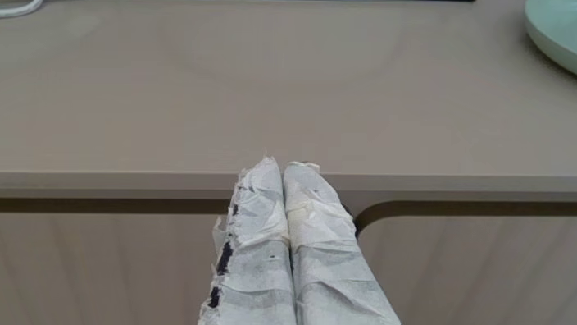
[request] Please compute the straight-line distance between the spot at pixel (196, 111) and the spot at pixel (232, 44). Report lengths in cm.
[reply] 10.8
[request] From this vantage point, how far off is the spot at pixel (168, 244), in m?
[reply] 0.397
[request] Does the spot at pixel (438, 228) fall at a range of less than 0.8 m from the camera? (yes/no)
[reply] yes
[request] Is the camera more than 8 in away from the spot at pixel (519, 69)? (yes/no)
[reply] yes
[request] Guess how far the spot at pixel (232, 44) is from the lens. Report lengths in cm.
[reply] 49.7
